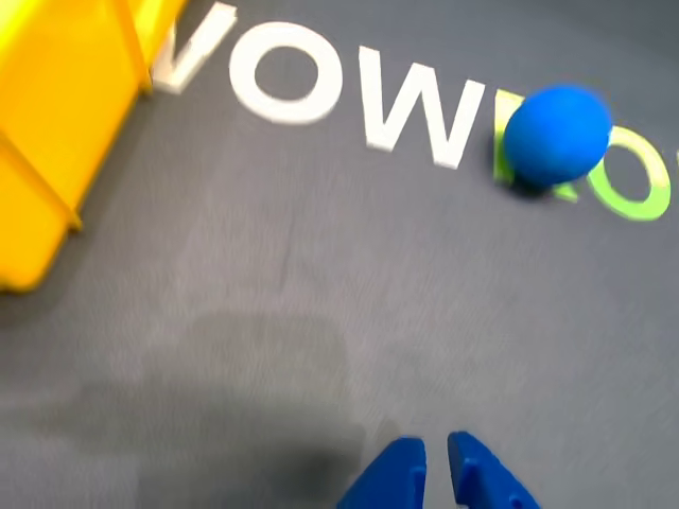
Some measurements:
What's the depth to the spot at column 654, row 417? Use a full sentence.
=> The spot at column 654, row 417 has a depth from the camera of 5.7 inches.
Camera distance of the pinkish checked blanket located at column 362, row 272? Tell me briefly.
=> There isn't a pinkish checked blanket in this view.
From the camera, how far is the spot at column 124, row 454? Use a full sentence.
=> From where the picture was taken, the spot at column 124, row 454 is about 4.2 inches away.
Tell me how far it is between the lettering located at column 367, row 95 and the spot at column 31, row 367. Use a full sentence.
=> Taking depth into account, the lettering located at column 367, row 95 and the spot at column 31, row 367 are 6.6 inches apart.
